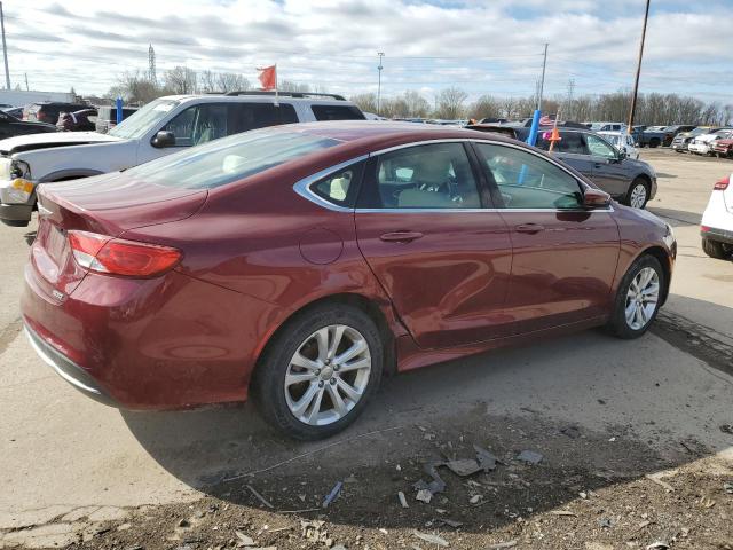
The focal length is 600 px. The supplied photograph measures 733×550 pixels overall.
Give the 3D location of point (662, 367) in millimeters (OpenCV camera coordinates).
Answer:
(2249, 700, 4559)

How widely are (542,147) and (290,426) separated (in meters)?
12.7

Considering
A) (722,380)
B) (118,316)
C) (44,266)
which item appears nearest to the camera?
(118,316)

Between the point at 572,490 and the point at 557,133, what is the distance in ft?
33.0

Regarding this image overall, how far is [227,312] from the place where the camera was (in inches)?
110

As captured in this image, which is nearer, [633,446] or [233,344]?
[233,344]

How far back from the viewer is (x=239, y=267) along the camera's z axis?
2801 millimetres

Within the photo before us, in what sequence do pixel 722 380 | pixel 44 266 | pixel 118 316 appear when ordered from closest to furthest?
pixel 118 316 < pixel 44 266 < pixel 722 380

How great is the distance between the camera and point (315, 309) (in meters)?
3.07

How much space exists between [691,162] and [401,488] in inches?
1427

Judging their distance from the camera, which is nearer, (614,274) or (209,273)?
(209,273)

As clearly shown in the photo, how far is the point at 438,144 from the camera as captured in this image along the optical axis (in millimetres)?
3738

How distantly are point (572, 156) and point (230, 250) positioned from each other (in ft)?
37.2

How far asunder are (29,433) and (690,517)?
11.1 feet

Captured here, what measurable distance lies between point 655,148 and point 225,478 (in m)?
54.5

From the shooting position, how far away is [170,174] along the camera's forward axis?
351 cm

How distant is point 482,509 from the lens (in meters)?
2.79

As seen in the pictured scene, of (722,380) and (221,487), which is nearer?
(221,487)

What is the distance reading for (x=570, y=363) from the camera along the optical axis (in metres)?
4.54

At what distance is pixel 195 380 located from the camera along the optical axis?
283 centimetres

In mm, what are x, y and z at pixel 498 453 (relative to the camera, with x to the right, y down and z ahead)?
(718, 967, 3258)

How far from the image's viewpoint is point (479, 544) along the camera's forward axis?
8.41 ft

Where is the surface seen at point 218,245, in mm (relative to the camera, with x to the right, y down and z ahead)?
(-683, -135, 2766)
